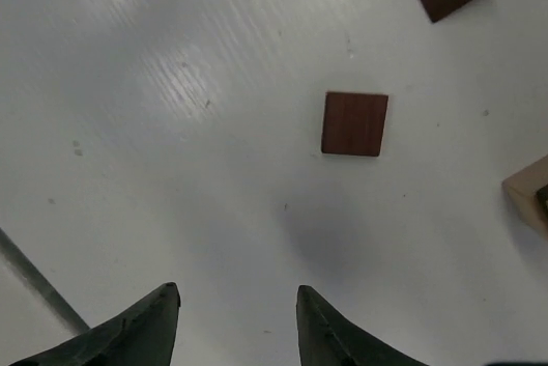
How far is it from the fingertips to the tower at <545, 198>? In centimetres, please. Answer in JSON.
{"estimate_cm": 14.4}
